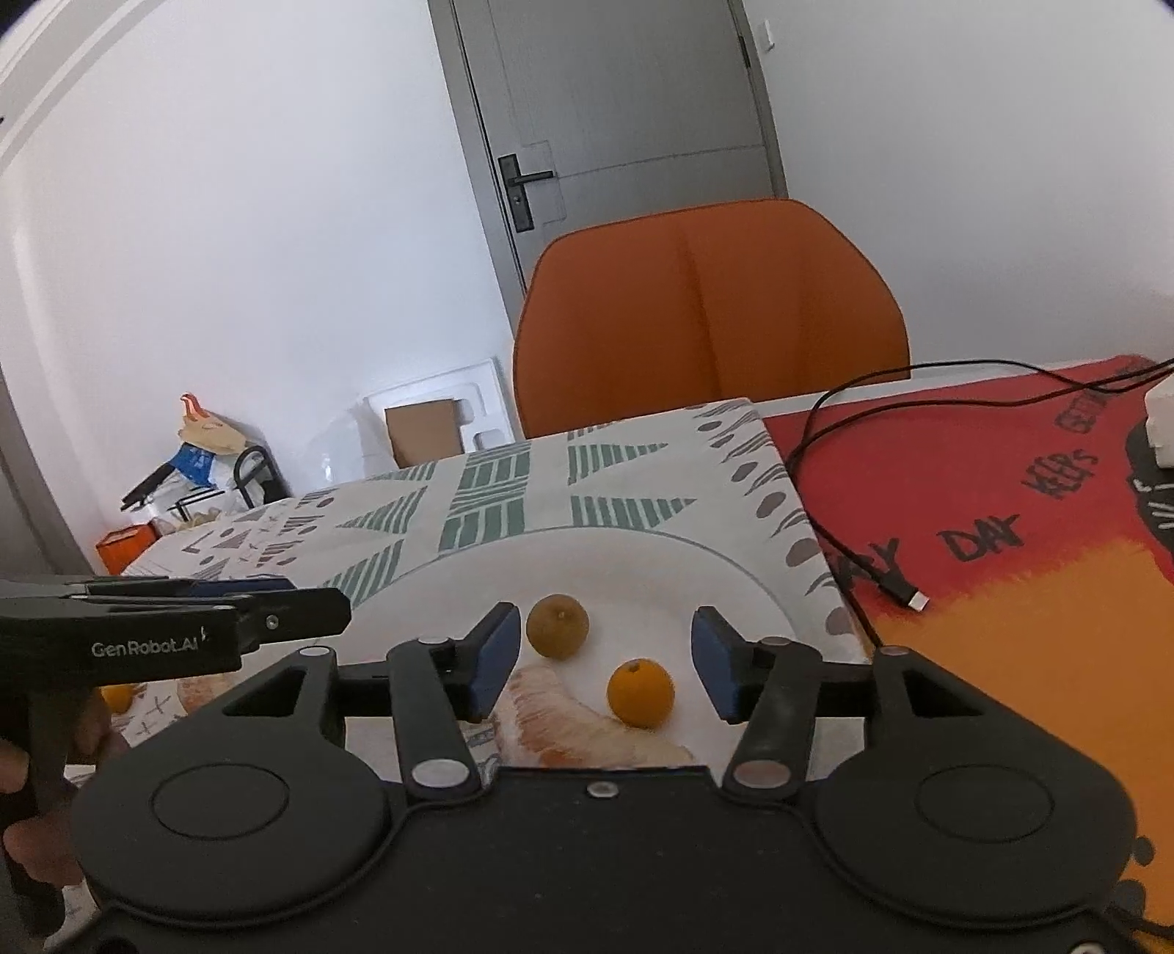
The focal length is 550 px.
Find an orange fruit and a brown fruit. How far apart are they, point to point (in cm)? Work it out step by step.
Orange fruit: at (642, 693), depth: about 17.9 cm
Brown fruit: at (556, 624), depth: about 21.3 cm
Gap across the image: about 3.6 cm
Depth gap = 21.3 - 17.9 = 3.4 cm
Straight-line distance = sqrt(gap across the image^2 + depth gap^2) = sqrt(3.6^2 + 3.4^2) = 5.0 cm
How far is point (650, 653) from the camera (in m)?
0.20
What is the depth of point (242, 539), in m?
0.42
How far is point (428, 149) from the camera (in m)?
1.30
